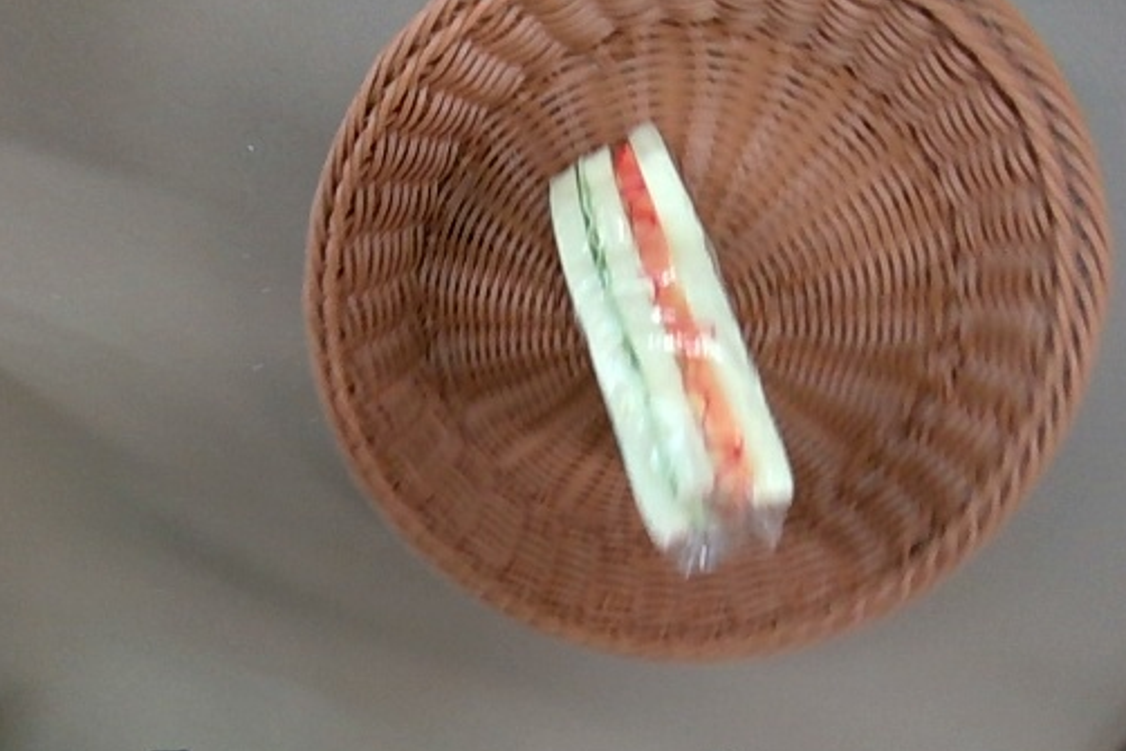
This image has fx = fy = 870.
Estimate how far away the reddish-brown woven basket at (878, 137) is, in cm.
31.6
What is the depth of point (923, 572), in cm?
35.2
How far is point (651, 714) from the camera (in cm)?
47.3
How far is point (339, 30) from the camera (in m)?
0.34
